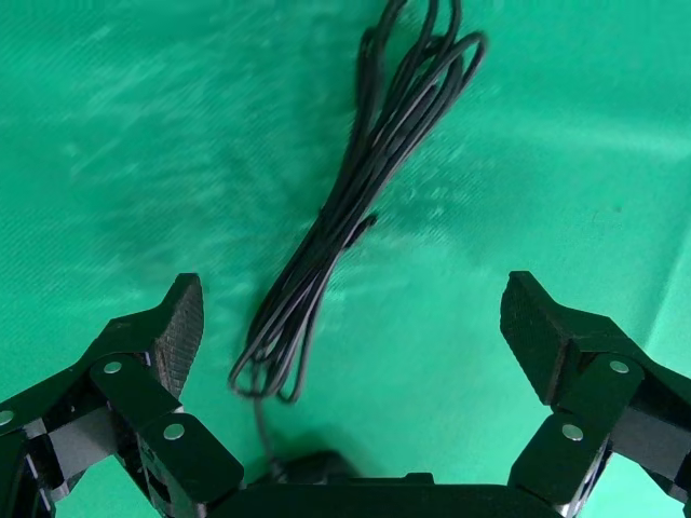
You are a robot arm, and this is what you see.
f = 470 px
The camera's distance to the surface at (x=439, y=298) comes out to 18.0 cm.
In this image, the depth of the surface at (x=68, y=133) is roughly 12.9 cm.
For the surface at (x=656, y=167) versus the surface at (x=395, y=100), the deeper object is the surface at (x=656, y=167).
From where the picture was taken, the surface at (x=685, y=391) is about 9.6 cm away.
